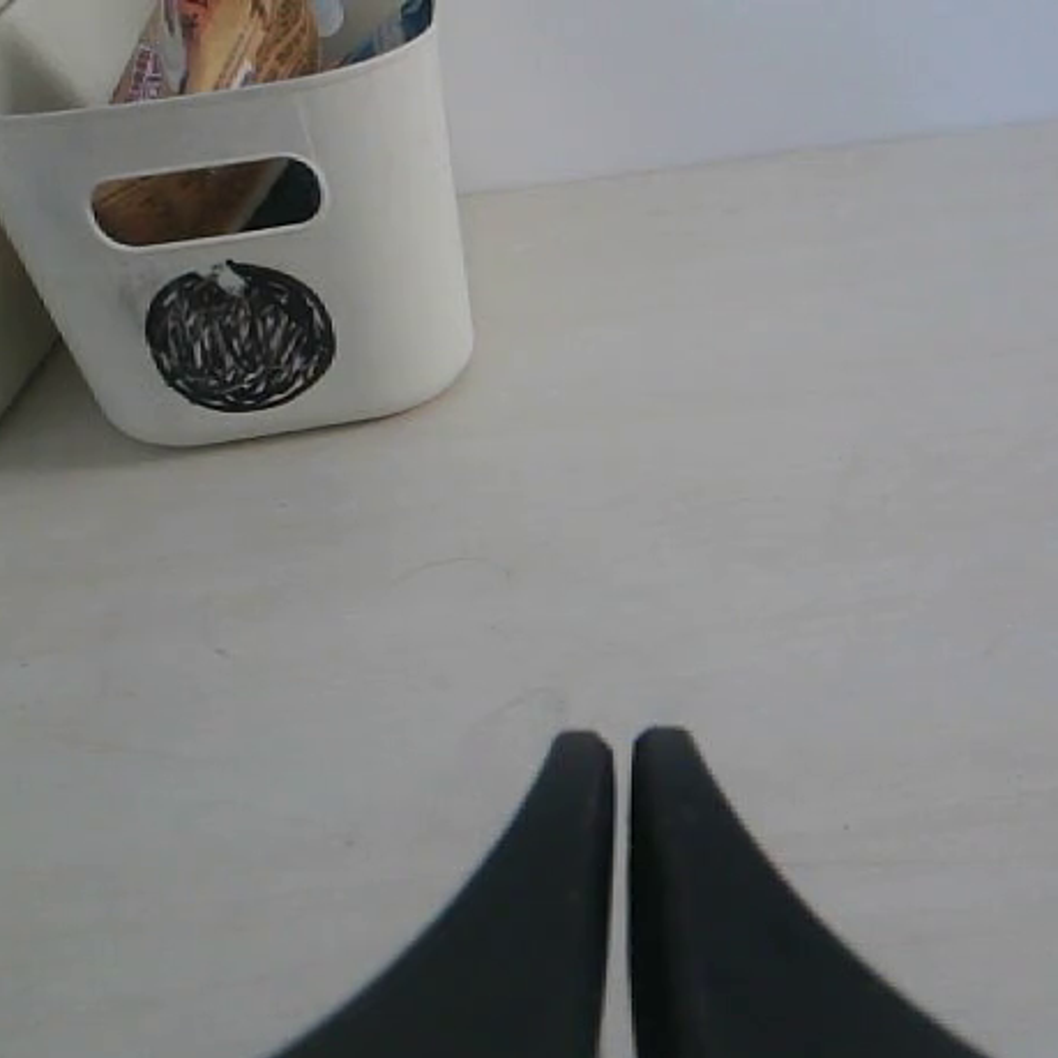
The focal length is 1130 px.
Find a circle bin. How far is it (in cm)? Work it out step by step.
Location: (397, 280)
Opposite edges: (7, 236), (451, 183)
Size in pixels = sqrt((451 - 7)^2 + (236 - 183)^2) = 447 px
Physical size: about 15.8 cm
Depth = focal length * physical size / size in pixels = 1130 * 15.8 / 447 = 39.9 cm
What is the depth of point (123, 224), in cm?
40.8
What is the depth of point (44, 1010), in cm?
28.1
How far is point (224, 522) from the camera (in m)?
0.43
